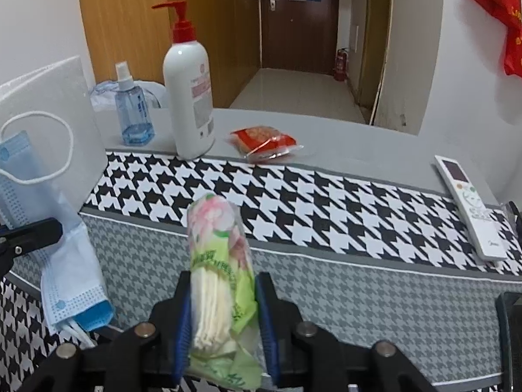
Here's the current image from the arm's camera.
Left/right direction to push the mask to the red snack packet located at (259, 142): right.
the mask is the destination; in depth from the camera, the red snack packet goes closer
